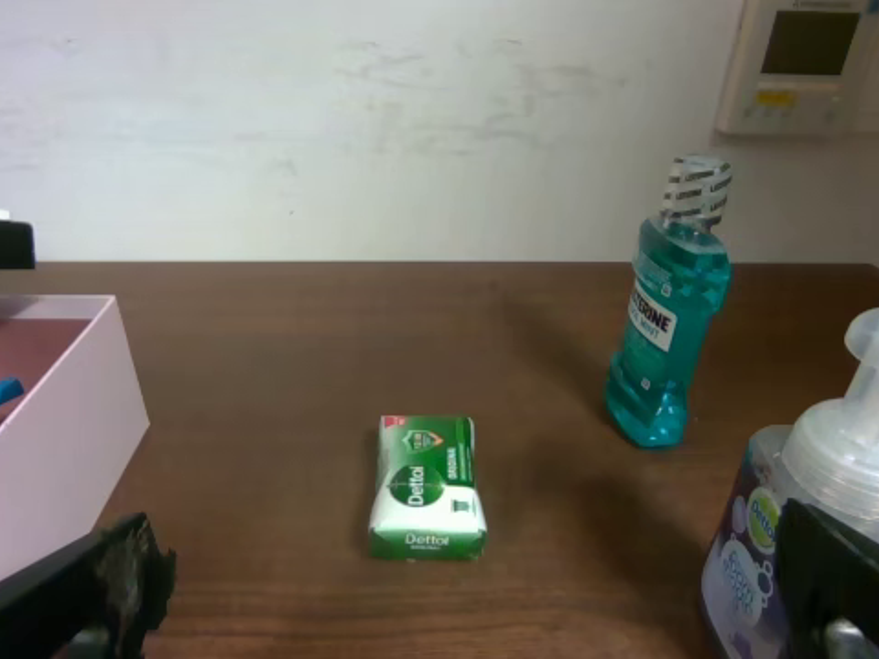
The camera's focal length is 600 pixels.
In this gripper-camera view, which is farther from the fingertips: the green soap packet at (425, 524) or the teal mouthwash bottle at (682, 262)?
the teal mouthwash bottle
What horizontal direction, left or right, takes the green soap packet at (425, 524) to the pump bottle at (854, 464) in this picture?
right
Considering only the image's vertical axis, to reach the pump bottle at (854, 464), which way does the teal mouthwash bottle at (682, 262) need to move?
down
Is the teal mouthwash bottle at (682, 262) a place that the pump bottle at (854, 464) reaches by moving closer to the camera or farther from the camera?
farther
